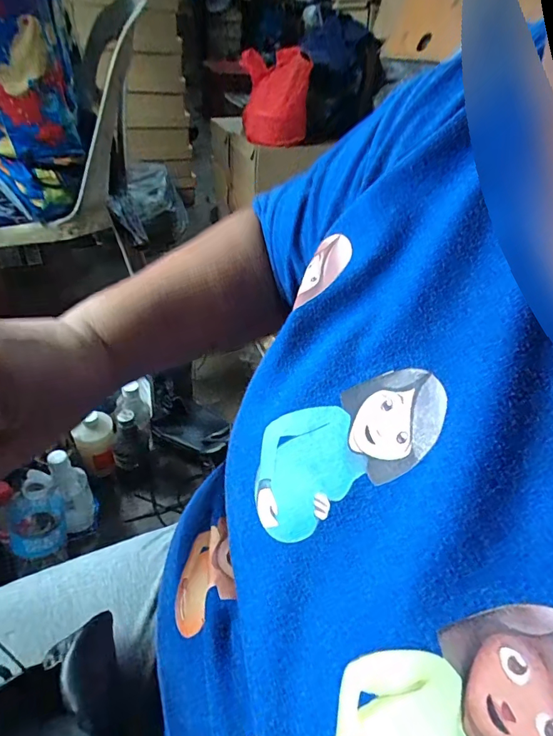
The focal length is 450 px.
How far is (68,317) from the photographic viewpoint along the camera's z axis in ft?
0.846

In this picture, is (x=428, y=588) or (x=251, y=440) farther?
(x=251, y=440)

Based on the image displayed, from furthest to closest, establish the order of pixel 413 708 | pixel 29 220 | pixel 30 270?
pixel 30 270 > pixel 29 220 > pixel 413 708

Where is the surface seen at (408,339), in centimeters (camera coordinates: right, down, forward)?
(5.4, -1.2, 18.5)

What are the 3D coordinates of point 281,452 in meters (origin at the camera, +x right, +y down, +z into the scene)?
(0.002, 0.037, 0.195)

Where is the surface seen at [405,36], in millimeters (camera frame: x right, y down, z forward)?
(257, -664, 897)

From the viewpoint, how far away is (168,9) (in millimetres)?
1584

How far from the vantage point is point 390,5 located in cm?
93.5

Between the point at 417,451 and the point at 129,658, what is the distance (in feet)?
0.963

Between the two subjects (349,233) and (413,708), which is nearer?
(413,708)

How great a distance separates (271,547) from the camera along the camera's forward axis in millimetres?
182

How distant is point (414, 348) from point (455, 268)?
0.116 feet

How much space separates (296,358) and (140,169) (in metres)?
1.715

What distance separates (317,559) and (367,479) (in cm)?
3.6

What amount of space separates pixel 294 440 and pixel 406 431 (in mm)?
48

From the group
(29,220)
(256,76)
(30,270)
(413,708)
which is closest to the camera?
(413,708)

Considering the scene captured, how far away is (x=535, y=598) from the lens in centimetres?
13.0

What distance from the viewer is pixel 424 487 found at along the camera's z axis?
0.157 meters

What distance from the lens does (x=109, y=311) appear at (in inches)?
10.42

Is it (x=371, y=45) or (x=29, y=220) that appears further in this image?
(x=371, y=45)

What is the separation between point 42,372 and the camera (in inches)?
8.43

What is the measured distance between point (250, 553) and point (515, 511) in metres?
0.105

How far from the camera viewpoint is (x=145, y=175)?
64.50 inches
